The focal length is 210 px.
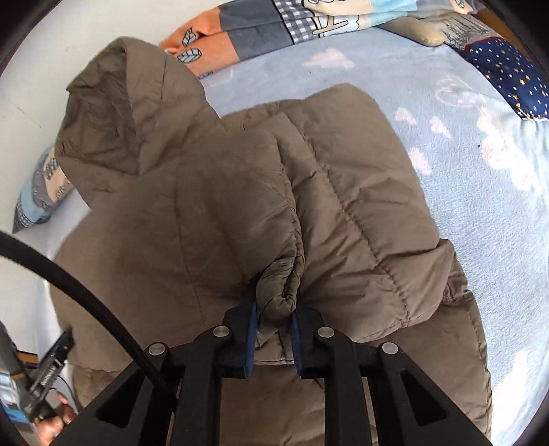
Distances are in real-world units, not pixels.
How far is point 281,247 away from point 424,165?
16.3 cm

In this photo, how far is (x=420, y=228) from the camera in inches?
3.62

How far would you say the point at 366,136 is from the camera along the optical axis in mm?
115

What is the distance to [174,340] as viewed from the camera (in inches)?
4.17

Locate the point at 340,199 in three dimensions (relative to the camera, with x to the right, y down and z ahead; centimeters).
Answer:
(3.7, -1.9, 10.7)

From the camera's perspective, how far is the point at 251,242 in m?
0.110

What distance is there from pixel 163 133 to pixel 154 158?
1.24 inches

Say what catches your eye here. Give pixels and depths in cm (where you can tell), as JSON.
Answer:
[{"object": "jacket", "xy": [206, 206], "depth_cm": 12.6}, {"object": "black cable", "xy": [82, 294]}, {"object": "navy starred pillow", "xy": [508, 75]}]

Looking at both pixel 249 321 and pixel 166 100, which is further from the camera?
pixel 166 100

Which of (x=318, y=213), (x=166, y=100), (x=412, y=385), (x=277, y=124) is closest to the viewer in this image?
(x=412, y=385)

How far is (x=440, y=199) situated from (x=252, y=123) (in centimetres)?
19.4

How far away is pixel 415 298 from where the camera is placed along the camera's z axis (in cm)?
8.1

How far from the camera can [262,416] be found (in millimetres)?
93

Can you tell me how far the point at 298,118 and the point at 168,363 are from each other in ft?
0.547

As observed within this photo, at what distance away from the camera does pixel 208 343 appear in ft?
0.221

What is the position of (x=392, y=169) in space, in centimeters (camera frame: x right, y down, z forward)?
(7.3, -4.0, 10.7)

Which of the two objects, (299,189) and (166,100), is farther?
(166,100)

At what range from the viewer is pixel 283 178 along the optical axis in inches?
4.63
